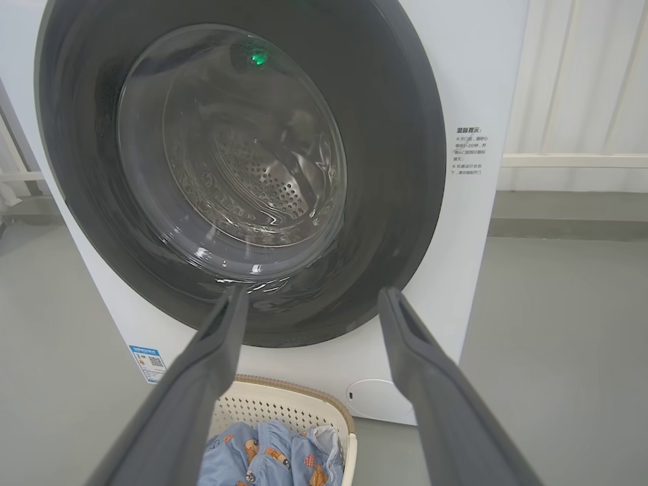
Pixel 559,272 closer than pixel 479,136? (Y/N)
N
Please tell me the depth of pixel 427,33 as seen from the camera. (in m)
0.307 m
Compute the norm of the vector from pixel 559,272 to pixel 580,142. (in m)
0.511 m
